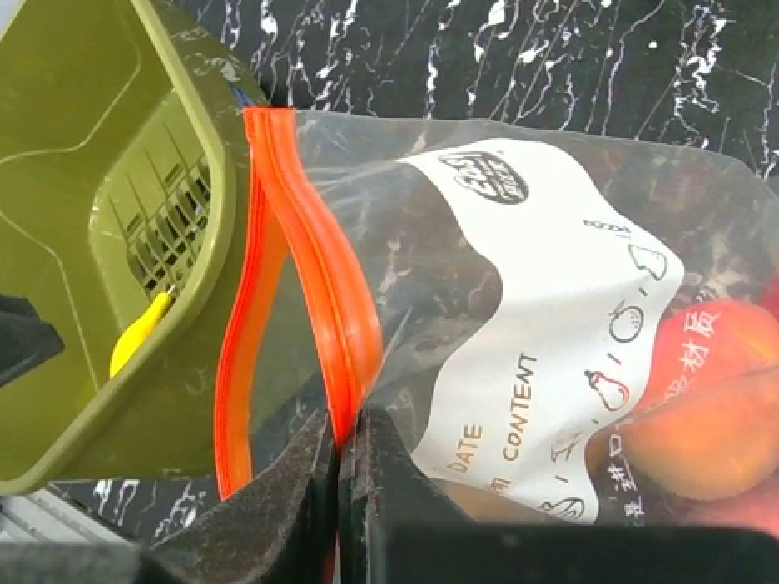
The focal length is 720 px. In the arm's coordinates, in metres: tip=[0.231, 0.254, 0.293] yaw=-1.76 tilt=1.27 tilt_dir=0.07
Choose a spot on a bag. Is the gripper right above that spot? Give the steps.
Bag: pixel (601, 315)
Spot straight below the gripper: (701, 499)
Error right in the image ~ 0.038 m (as if seen from straight overhead; perspective puts the point's pixel left of the landing spot)
Error up in the image ~ 0.028 m
Image right, in the arm's axes = (cos(yaw), sin(yaw)) = (cos(-1.76), sin(-1.76)) = (-0.188, -0.982)
Image up, in the arm's axes = (-sin(yaw), cos(yaw)) = (0.982, -0.188)
Move = error right * image right + error up * image up = 0.038 * (-0.188, -0.982) + 0.028 * (0.982, -0.188) = (0.020, -0.043) m
Goal = tip + move = (0.231, 0.254) + (0.020, -0.043) = (0.251, 0.211) m
Distance to move = sqrt(0.020**2 + (-0.043)**2) = 0.047 m
Lined up (within 0.02 m)? 0.047 >= 0.02, so no
